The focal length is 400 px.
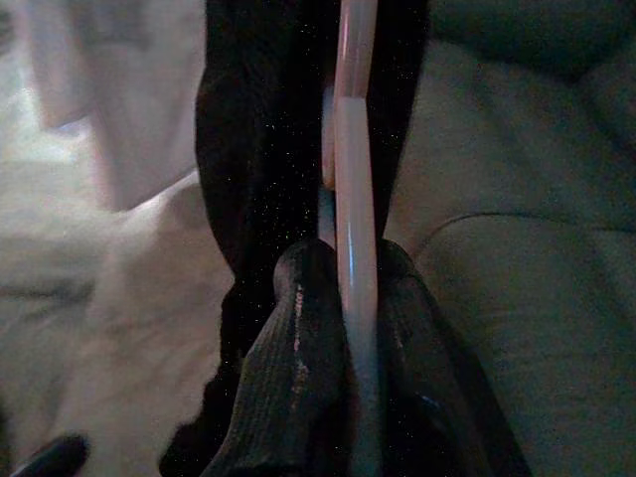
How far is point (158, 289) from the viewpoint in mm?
867

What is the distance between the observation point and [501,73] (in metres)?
0.85

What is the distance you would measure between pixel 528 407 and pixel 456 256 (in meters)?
0.19

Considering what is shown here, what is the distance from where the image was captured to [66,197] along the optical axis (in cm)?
101.9

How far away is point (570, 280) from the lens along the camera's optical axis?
474mm

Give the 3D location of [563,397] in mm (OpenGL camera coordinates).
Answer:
(241, -158, -388)

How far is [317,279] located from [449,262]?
491mm

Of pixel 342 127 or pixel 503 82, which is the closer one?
pixel 342 127

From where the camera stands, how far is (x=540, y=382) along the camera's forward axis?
0.40 m

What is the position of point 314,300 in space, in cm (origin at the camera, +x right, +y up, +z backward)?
(0.0, -1.1, -6.7)

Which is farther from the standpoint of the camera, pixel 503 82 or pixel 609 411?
pixel 503 82

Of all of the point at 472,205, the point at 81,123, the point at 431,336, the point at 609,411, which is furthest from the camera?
the point at 81,123

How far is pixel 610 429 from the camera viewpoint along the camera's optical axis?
0.37m

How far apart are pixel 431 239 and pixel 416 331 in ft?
1.72

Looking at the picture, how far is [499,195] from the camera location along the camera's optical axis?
0.55 metres

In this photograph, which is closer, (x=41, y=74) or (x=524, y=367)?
(x=524, y=367)

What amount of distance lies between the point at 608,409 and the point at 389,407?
439 millimetres

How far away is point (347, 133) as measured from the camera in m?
0.08

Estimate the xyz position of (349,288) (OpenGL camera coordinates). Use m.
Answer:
(0.006, -0.009, -0.071)

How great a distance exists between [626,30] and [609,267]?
2.126 ft

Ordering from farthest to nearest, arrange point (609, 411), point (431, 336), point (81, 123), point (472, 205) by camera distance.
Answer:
1. point (81, 123)
2. point (472, 205)
3. point (609, 411)
4. point (431, 336)

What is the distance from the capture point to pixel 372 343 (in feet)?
0.22

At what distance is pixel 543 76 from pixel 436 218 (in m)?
0.56
